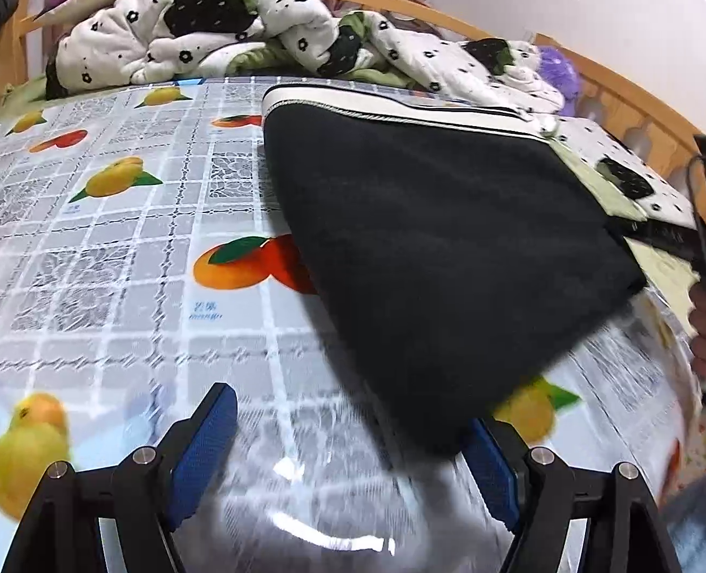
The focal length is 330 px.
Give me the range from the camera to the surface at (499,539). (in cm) 10.1 cm
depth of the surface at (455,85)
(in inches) 24.8 in
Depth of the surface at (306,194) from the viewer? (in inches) 6.8 in
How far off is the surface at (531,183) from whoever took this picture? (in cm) 24.9 cm
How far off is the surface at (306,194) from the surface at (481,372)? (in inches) 4.9 in
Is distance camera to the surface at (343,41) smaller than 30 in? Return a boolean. true
